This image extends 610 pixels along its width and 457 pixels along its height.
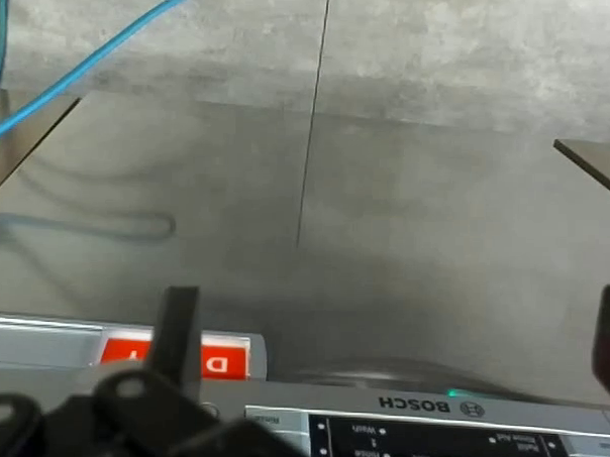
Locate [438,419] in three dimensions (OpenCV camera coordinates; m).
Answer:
(0.065, 0.093, 0.368)

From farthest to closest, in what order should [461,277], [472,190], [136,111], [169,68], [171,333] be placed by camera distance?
[169,68] → [136,111] → [472,190] → [461,277] → [171,333]

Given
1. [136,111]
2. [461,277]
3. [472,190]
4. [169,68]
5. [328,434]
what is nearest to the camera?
[328,434]

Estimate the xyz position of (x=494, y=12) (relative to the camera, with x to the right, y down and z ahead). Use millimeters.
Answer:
(254, -292, 1010)

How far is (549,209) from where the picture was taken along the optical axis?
712 mm

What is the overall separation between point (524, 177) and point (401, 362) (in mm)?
429

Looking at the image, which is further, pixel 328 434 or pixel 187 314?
pixel 328 434

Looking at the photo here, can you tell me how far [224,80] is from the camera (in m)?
1.034

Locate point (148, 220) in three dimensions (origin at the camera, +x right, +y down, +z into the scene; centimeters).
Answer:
(-12.3, -0.6, 57.7)

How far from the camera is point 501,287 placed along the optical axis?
0.542m

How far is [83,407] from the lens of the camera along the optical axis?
116 mm

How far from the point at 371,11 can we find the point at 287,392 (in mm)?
741

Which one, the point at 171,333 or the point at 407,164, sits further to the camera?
the point at 407,164

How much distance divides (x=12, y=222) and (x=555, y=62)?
0.785 metres

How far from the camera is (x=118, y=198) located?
2.013 ft

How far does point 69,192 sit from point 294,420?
1.120 feet

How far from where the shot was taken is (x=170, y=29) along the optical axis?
100.2 centimetres

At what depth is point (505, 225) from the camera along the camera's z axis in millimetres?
658

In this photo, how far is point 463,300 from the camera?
1.698ft

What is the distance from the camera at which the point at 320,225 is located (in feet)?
2.005

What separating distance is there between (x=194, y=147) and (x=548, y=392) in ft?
1.509

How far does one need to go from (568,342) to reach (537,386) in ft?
0.215

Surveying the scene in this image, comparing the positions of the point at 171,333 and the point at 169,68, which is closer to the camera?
the point at 171,333
